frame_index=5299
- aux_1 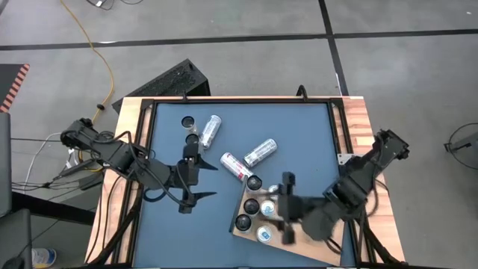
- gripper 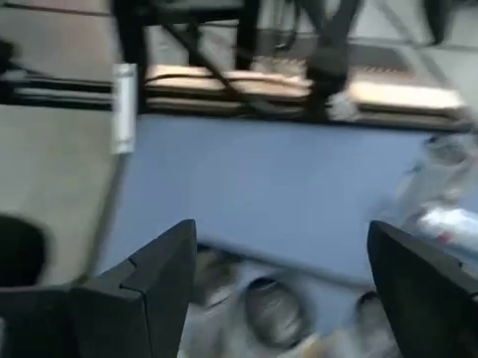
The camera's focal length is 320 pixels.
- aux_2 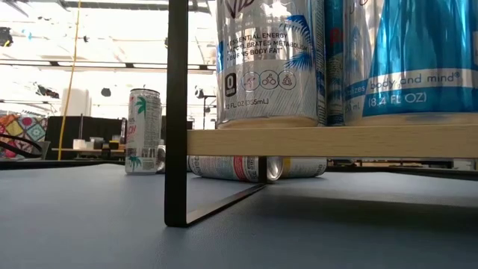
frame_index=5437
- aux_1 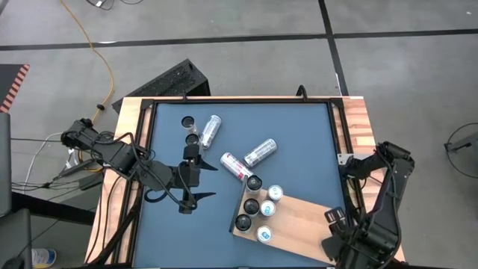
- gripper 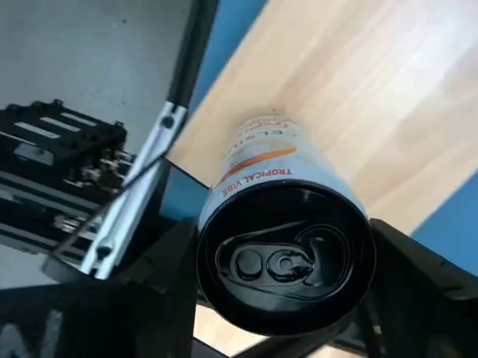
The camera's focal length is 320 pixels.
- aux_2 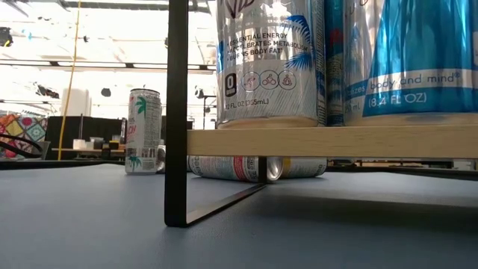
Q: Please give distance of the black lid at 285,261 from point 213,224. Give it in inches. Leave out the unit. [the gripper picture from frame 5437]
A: 0.8
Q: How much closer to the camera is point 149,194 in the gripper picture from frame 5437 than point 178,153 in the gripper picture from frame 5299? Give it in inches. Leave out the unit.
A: 12.2
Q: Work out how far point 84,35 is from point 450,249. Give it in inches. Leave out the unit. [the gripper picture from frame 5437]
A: 42.7
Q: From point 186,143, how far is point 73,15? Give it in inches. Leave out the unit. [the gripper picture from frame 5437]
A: 38.0
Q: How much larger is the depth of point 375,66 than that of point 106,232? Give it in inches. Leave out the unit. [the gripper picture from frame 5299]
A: 85.8
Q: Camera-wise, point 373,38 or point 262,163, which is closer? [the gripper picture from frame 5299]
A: point 262,163
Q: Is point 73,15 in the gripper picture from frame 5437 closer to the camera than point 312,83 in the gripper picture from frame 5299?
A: Nope
